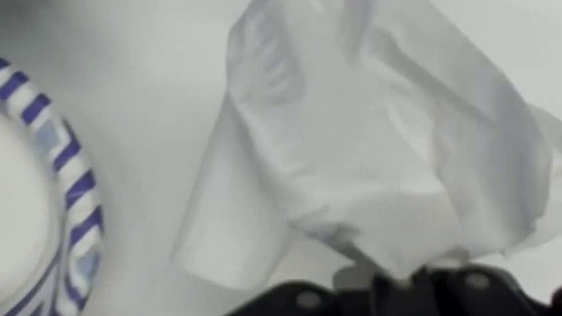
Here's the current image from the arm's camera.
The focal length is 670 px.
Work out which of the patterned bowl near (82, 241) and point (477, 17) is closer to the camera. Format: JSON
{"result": "patterned bowl near (82, 241)"}
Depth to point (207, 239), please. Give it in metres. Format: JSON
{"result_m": 0.158}
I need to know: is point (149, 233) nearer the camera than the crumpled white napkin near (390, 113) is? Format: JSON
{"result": false}
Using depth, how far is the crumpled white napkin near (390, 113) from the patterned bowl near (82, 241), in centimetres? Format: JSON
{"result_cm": 14.6}
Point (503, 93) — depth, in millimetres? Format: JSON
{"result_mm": 142}
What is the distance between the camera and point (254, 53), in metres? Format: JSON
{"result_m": 0.148}
